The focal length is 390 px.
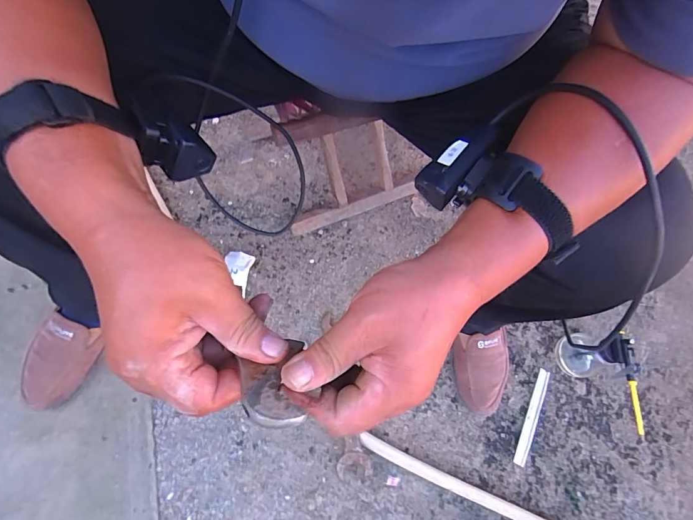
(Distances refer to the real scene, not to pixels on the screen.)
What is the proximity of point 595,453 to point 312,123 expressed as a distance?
75.2 centimetres

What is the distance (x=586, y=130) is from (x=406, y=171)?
2.085 ft

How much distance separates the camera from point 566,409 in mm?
716

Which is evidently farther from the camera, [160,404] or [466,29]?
[160,404]

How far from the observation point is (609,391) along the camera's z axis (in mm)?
736

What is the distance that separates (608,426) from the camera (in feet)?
2.325

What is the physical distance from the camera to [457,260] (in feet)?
0.807

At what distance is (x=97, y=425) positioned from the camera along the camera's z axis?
62.2 centimetres

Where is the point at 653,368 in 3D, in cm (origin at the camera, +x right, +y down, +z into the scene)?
(63.2, 22.3, 76.0)

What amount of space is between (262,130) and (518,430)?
2.545ft

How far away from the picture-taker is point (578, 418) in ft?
2.335

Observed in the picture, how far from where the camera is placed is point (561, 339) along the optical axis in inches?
29.78

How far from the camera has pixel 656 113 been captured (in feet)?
0.777

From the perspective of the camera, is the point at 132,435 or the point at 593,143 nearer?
the point at 593,143

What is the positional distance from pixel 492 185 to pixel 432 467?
0.541 meters

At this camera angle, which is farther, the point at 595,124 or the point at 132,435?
the point at 132,435

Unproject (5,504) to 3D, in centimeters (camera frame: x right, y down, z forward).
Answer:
(-46.1, 33.2, 57.3)

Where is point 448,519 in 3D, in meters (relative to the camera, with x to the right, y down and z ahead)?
(0.169, 0.424, 0.632)

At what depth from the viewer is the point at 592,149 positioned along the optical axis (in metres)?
0.247

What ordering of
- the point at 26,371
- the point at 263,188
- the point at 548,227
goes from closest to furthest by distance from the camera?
the point at 548,227, the point at 26,371, the point at 263,188

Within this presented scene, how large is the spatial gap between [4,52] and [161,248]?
0.430ft

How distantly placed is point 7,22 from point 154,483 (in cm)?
60.8

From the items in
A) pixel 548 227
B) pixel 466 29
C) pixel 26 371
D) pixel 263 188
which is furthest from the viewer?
pixel 263 188
